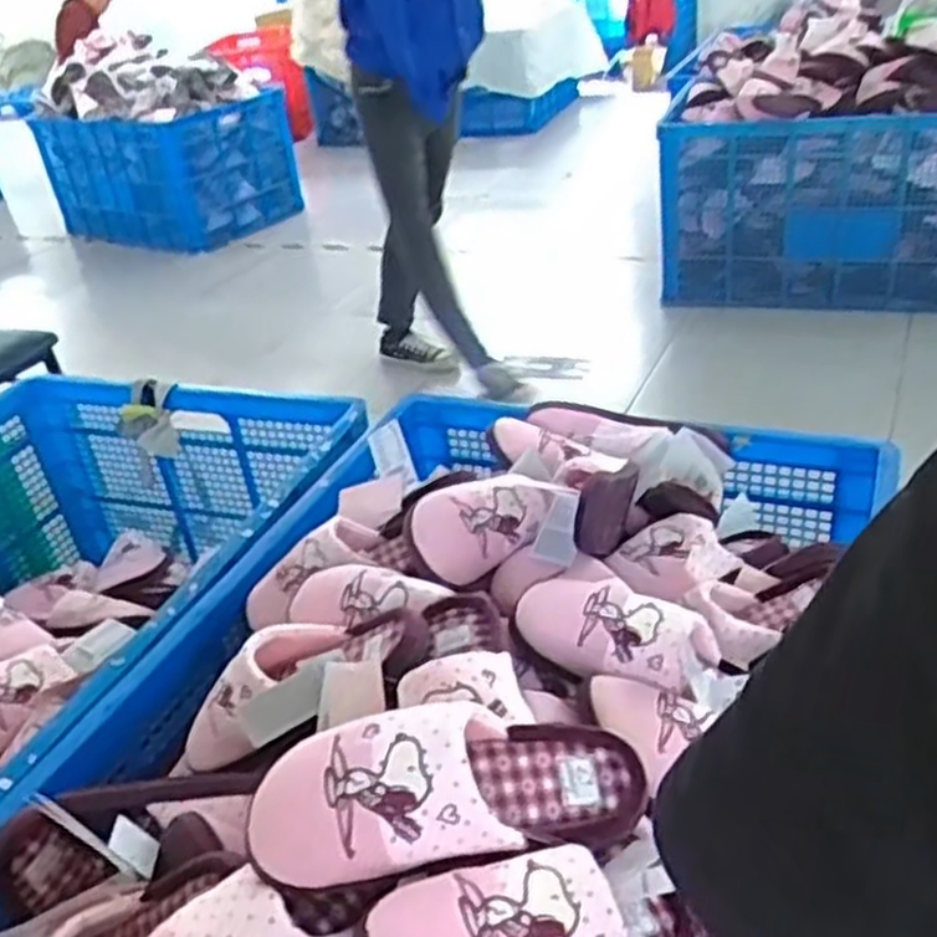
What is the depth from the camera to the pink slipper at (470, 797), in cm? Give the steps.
Edges: (246, 825), (642, 764)
Actual span parallel to the image plane ≈ 25.7 cm
Apparent span = sqrt((642 - 246)^2 + (825 - 764)^2) = 401 px
Focal length ≈ 940 px
Distance = focal length * actual span / apparent span = 940 * 25.7 / 401 = 60.2 cm
